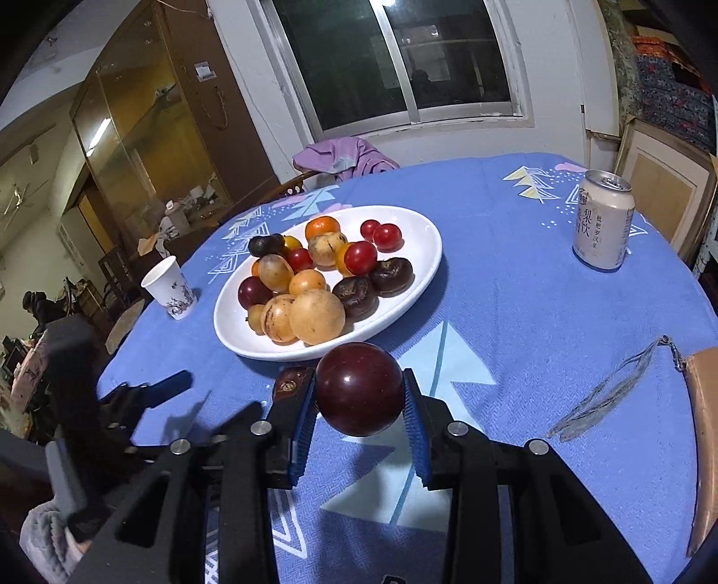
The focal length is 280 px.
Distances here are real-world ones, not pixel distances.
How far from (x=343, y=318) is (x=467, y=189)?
0.322 meters

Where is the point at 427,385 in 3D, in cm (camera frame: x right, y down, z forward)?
(4.8, 5.6, 18.9)

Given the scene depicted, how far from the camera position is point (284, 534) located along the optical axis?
132 mm

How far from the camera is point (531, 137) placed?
0.942m

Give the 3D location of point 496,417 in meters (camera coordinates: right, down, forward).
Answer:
(0.089, 0.072, 0.154)

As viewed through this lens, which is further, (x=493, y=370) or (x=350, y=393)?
(x=493, y=370)

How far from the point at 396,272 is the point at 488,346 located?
102 millimetres

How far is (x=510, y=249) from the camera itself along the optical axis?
0.269 meters

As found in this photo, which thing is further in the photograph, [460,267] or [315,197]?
[315,197]

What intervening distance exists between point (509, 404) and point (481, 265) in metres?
0.154

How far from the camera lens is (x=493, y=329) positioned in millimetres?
206

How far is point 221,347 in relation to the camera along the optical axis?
292 millimetres

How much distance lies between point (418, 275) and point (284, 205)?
0.448 m

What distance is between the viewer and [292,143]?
1275mm

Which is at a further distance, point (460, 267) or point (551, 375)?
point (460, 267)

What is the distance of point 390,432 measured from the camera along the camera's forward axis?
17.2cm

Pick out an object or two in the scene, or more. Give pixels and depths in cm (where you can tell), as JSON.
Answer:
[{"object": "paper cup", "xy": [170, 287], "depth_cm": 34.5}, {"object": "white oval plate", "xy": [426, 251]}, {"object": "metal chain", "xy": [678, 359]}, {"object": "dark brown fruit", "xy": [289, 382], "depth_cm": 20.2}, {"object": "purple cloth", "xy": [345, 155], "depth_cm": 100.1}, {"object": "dark red plum", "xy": [359, 388], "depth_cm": 9.9}]

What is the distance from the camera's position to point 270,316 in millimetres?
233
